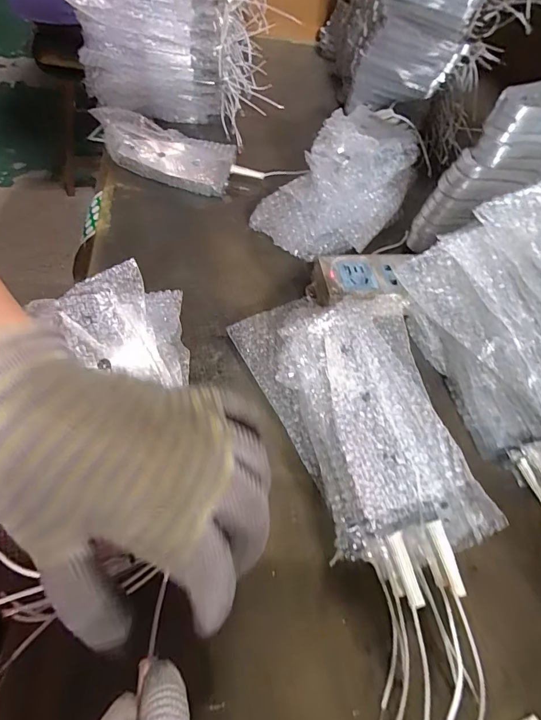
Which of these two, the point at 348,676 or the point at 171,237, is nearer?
the point at 348,676

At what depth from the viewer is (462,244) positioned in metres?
0.30

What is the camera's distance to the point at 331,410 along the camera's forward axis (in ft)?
0.90

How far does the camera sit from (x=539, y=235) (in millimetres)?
266

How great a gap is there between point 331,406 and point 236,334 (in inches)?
4.36

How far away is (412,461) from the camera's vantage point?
275 millimetres

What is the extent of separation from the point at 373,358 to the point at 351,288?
9.3cm

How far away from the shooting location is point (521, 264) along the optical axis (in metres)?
0.28

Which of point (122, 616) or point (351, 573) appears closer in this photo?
point (122, 616)

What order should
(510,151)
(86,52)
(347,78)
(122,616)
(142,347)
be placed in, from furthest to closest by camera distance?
1. (347,78)
2. (86,52)
3. (510,151)
4. (142,347)
5. (122,616)

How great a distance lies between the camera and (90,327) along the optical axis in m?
0.25

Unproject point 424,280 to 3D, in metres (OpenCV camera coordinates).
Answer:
(0.120, -0.066, 0.326)

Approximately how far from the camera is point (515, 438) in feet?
1.08

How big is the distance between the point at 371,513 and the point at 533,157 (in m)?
0.31

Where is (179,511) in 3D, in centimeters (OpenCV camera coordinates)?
(-3.6, 5.6, 16.4)

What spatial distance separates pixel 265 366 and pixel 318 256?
120 millimetres

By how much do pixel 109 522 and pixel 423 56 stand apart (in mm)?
561

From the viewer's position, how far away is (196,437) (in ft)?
0.61

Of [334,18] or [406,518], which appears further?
[334,18]

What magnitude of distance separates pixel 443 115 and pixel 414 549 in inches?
21.08

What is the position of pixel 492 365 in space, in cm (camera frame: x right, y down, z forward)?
(15.6, 0.0, 30.9)

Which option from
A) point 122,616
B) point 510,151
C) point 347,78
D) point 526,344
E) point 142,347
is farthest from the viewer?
point 347,78

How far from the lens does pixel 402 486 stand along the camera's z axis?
0.873ft
